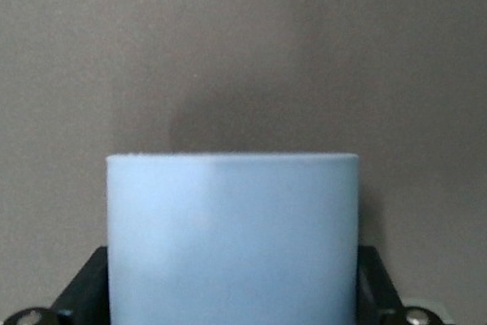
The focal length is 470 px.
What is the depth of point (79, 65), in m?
0.187
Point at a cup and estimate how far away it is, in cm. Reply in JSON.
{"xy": [234, 245], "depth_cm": 10.8}
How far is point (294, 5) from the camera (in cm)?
19.1
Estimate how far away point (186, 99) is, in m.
0.187
